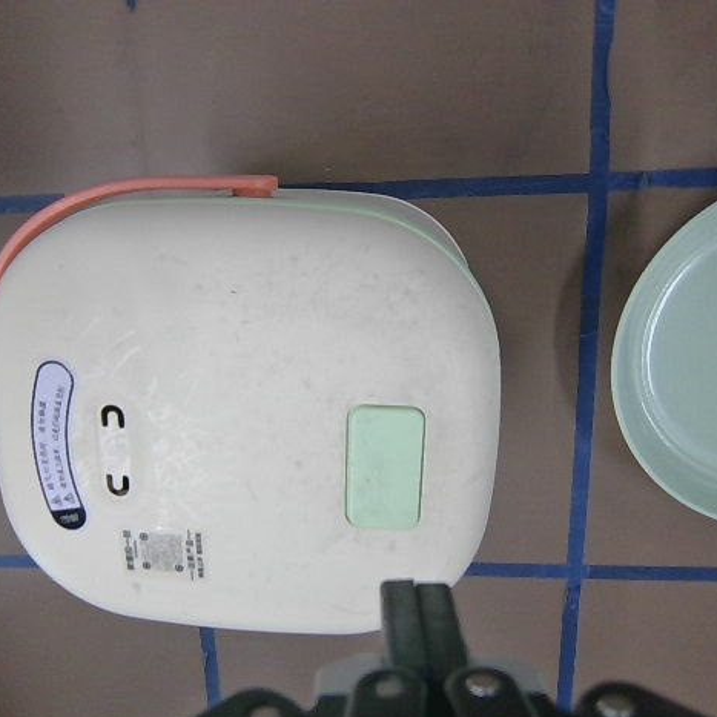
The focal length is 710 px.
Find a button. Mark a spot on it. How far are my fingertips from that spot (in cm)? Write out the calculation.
Where the fingertips would meet: at (414, 625), depth ≈ 16.0 cm
Button: at (386, 464), depth ≈ 24.1 cm
Ahead = object depth - fingertip depth = 24.1 - 16.0 = 8.1 cm
Right of the fingertips ≈ -0.4 cm
Down from the fingertips ≈ -2.5 cm
Total distance = sqrt(ahead^2 + right^2 + down^2) = sqrt(8.1^2 + (-0.4)^2 + (-2.5)^2) = 8.5 cm
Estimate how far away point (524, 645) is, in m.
0.473
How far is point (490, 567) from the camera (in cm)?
45.9
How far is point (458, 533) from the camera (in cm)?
25.2
